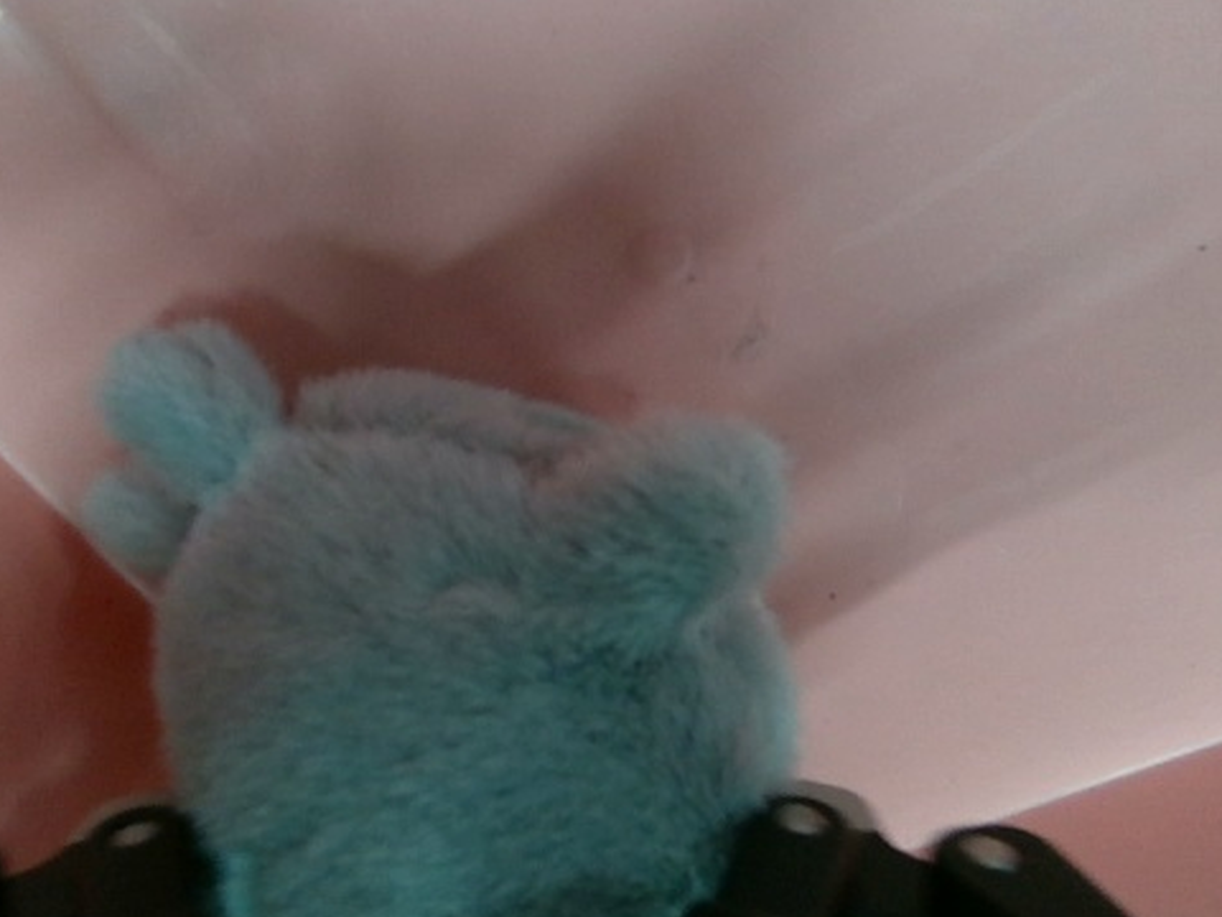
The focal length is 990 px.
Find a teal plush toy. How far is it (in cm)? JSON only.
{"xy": [474, 694], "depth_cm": 11.3}
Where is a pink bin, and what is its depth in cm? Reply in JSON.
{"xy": [935, 108], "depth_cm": 13.2}
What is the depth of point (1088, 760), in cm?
19.6
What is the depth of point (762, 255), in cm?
14.2
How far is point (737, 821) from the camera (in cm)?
11.4
